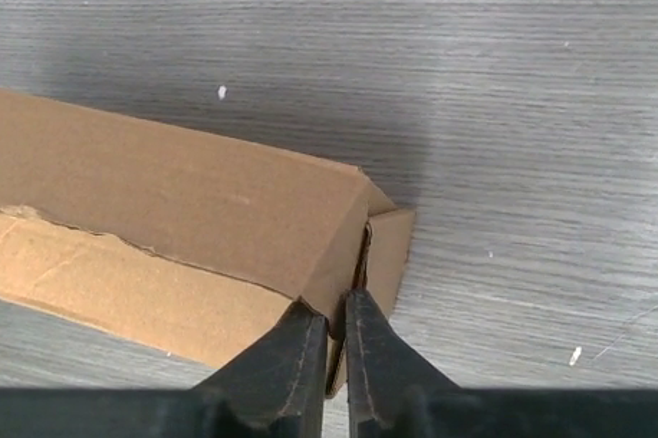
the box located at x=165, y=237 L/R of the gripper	left
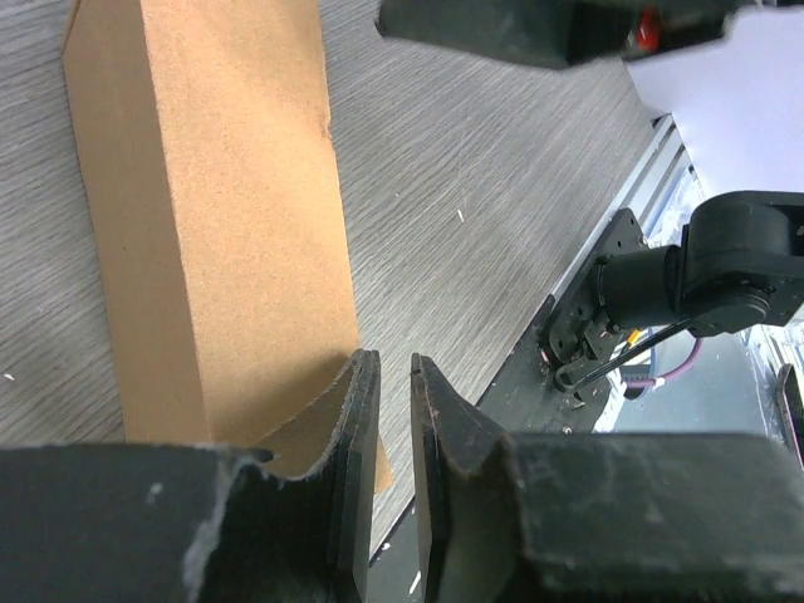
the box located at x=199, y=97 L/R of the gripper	left
